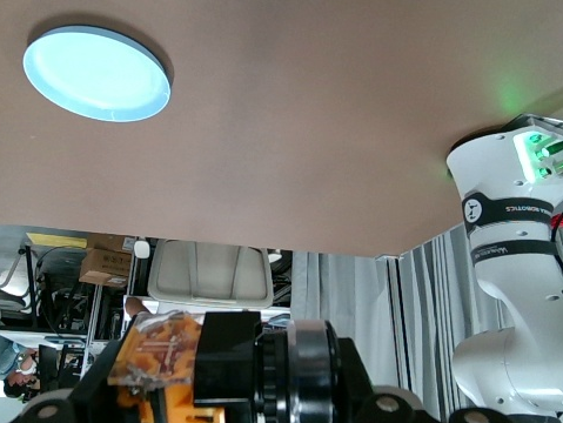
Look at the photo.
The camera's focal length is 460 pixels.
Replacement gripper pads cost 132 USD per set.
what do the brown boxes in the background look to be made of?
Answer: They look like cardboard.
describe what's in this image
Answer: An upside-down view of a brown tabletop with a round, pale blue dish on it, a white robot arm to the right, part of a black and orange gripper at the bottom edge, and a cluttered room behind.
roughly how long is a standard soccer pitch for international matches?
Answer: About 100 to 110 metres.
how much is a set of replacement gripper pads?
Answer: A set costs 132 USD.
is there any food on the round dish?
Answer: No, the dish is empty.
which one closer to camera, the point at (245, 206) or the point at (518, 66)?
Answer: The point at (518, 66).
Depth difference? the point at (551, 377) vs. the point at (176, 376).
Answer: Approximately 18.2 in.
